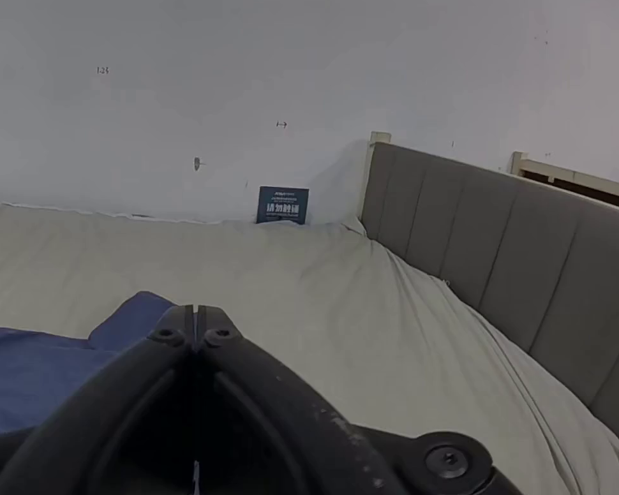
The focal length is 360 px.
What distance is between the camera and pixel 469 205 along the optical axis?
2.538 ft

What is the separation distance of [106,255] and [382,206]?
2.615ft

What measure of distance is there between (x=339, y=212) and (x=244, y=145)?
1.441ft

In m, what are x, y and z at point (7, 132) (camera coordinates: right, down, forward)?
(-0.990, -0.336, 0.858)

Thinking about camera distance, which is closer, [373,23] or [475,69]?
[373,23]

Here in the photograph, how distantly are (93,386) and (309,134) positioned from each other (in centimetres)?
121.6

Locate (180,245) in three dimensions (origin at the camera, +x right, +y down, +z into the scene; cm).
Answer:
(-33.1, 0.3, 90.4)

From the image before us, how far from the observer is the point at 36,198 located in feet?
3.210

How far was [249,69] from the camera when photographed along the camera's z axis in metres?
1.057

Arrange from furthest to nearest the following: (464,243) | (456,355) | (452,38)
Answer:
(452,38) > (464,243) > (456,355)

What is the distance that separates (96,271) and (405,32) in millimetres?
1290

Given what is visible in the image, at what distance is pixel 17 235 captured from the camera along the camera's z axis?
2.286ft

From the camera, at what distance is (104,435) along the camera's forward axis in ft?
0.178

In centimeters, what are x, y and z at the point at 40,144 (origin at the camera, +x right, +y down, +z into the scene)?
(-87.0, -30.4, 91.6)

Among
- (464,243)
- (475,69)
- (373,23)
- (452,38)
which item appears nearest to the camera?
(464,243)

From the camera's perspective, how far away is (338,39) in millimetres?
1115

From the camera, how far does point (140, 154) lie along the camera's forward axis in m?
1.047

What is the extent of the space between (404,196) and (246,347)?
97.8cm

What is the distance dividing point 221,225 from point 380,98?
2.378 feet

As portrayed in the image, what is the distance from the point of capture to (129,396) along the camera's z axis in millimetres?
67

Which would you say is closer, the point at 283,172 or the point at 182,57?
the point at 182,57

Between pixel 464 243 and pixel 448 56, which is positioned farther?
pixel 448 56

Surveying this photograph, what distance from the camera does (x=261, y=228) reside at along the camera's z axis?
1.144m
